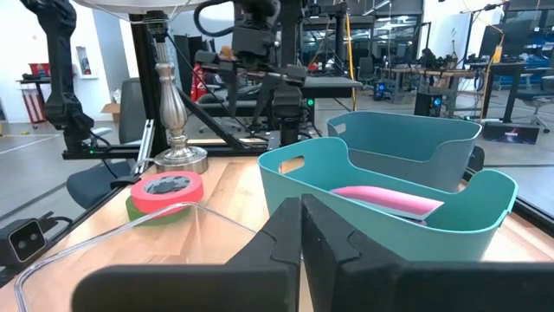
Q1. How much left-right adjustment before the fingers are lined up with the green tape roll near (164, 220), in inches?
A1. left: 7.5

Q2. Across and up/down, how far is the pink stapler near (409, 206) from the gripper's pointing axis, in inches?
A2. right: 6.1, down: 4.8

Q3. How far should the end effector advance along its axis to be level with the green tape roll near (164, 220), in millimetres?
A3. 296

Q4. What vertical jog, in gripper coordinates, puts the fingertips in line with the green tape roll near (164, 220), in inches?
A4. down: 7.9

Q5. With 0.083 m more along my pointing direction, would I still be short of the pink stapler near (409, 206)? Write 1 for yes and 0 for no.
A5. 1

